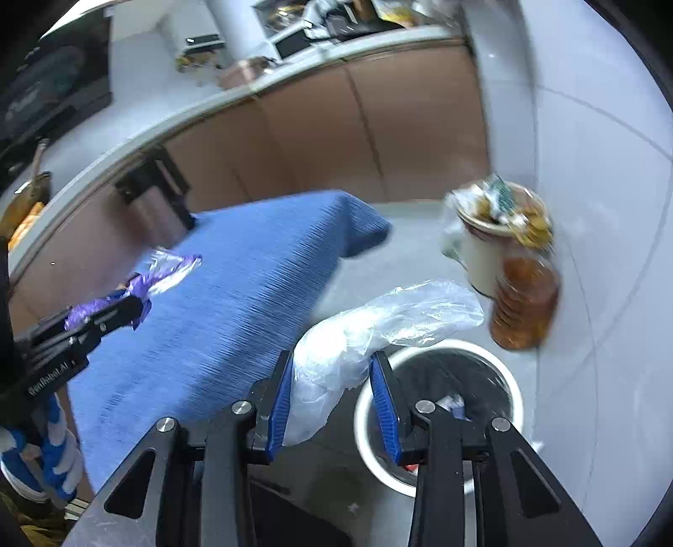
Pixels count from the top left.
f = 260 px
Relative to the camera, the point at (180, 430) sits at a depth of 6.4 centimetres.
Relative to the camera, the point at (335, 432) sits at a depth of 57.9 centimetres.
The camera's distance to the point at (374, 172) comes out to 99.8 centimetres.
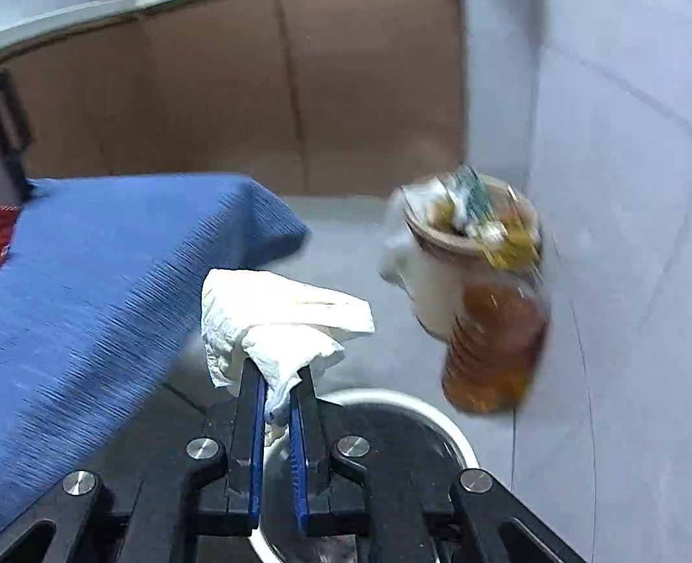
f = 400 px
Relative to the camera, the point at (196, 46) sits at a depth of 93.7 centimetres.
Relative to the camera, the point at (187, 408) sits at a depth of 73.7 centimetres.
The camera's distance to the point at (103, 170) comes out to 90.1 centimetres.
